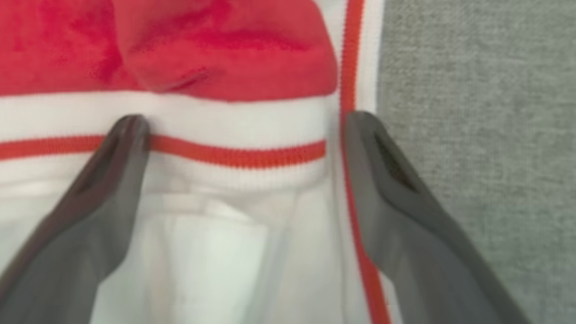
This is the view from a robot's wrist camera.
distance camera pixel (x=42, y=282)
6.7 cm
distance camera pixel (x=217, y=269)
9.7 cm
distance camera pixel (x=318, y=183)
10.0 cm
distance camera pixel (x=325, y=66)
9.5 cm
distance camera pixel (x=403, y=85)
10.3 cm
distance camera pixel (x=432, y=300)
7.4 cm
